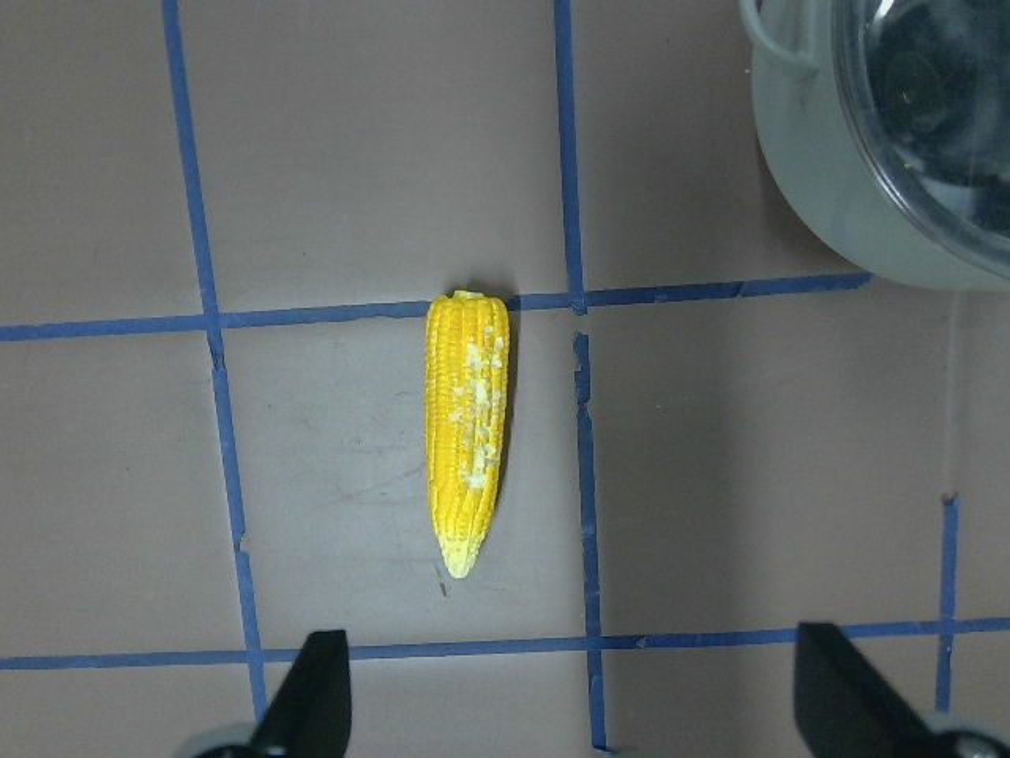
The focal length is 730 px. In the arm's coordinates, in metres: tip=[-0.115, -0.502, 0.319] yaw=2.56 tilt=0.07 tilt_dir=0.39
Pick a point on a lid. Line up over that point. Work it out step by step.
Lid: at (923, 63)
Where the gripper would land: (547, 389)
Offset right in the image ≈ 0.204 m
Offset up in the image ≈ 0.188 m
Image right, in the arm's axes = (cos(yaw), sin(yaw)) = (cos(2.56), sin(2.56)) = (-0.836, 0.549)
Image up, in the arm's axes = (-sin(yaw), cos(yaw)) = (-0.549, -0.836)
Move = offset right × image right + offset up × image up = 0.204 × (-0.836, 0.549) + 0.188 × (-0.549, -0.836) = (-0.274, -0.045) m
Target = tip + move = (-0.115, -0.502) + (-0.274, -0.045) = (-0.389, -0.547) m
Distance to move = √((-0.274)² + (-0.045)²) = 0.278 m
Already lined up (within 0.02 m)? 0.278 ≥ 0.02, so no
